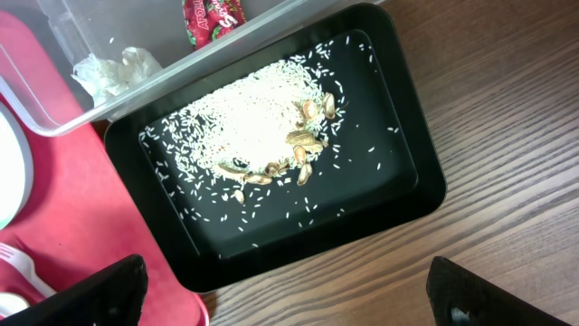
What about the thin white utensil at pixel (24, 262), within 10 inches of the jaw tips? Return a boolean. -> false
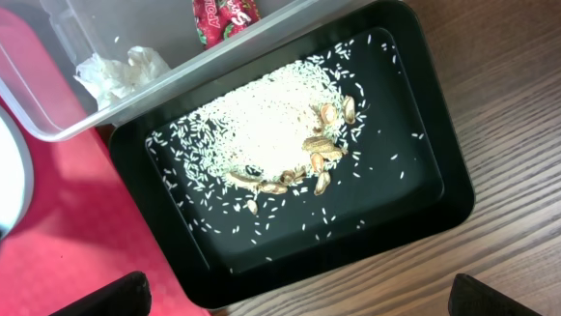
What about the red wrapper, within 4 inches of the jaw tips? Return a boolean. -> false
